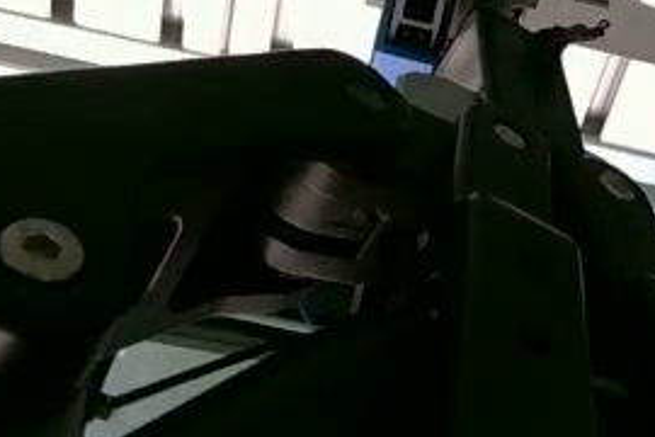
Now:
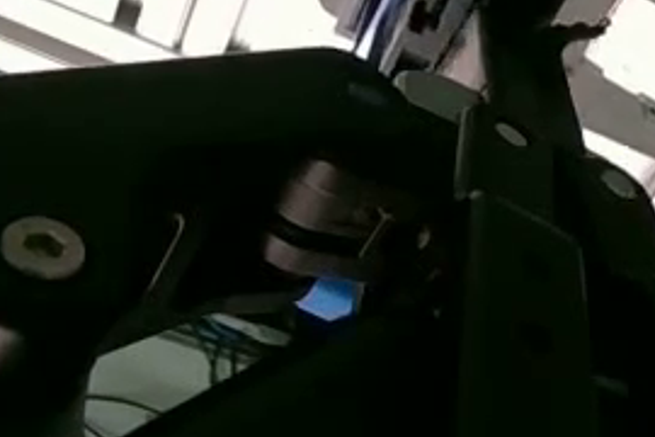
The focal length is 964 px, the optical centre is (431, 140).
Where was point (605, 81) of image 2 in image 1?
[643, 6]
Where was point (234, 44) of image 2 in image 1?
[276, 42]
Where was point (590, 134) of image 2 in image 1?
[641, 65]
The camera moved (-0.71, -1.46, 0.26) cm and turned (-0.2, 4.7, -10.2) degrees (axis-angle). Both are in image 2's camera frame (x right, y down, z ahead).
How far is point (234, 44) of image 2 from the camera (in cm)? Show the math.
In image 1: (276, 42)
Lens distortion: small
Corrected for the turn = (276, 42) rotated by (0.2, -4.7, 10.2) degrees = (215, 4)
Shift in y = 4 - 44 = -40 px
Pixels from centre = 4 - 140 = -136 px
Depth = (focal length * move down - pixels from centre * move ahead) / shift = (964 * (-1.46) - (-136) * 0.26) / (-40) = (-1407.44 - (-35.36)) / (-40) = -1372.08 / (-40) = 34.3 cm
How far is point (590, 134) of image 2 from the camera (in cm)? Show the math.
In image 1: (641, 65)
Lens distortion: small
Corrected for the turn = (641, 65) rotated by (0.2, -4.7, 10.2) degrees = (570, 94)
Shift in y = 94 - 134 = -40 px
Pixels from centre = 94 - 140 = -46 px
Depth = (focal length * move down - pixels from centre * move ahead) / shift = (964 * (-1.46) - (-46) * 0.26) / (-40) = (-1407.44 - (-11.96)) / (-40) = -1395.48 / (-40) = 34.9 cm
